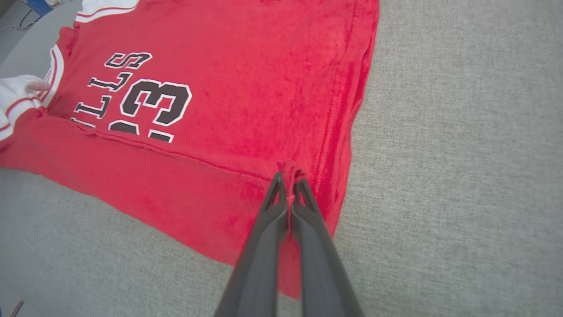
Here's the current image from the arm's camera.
estimated depth of the point at (266, 59) = 191 mm
distance the point at (354, 178) to the point at (78, 203) = 256 mm
the point at (78, 203) depth = 205 mm
farther item, the point at (354, 178) vs the point at (56, 144) = the point at (56, 144)
distance from camera to the point at (496, 12) = 160 mm
3D dist the point at (347, 75) to the point at (232, 175) = 111 mm
the point at (347, 75) camera distance = 159 mm
the point at (232, 175) distance to camera = 156 mm
